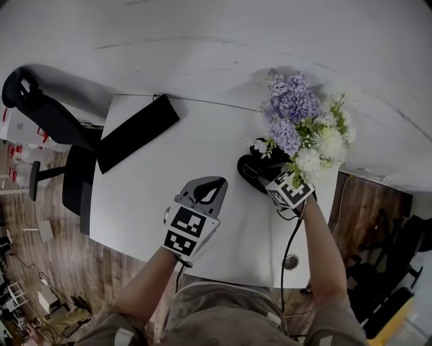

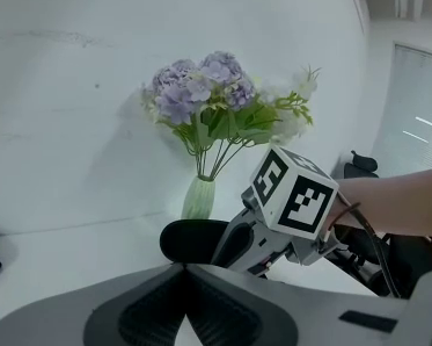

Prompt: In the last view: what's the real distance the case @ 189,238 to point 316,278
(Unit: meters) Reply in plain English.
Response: 0.285 m

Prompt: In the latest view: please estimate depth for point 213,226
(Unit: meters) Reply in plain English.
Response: Estimated at 0.312 m.

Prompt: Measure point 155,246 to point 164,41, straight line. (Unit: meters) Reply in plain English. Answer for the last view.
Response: Estimated: 0.358 m.

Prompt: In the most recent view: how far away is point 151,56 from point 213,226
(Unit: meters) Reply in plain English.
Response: ~0.310 m

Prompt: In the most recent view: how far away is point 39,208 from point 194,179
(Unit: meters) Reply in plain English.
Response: I'd say 0.279 m.

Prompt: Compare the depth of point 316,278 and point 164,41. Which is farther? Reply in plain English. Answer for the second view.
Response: It's point 316,278.

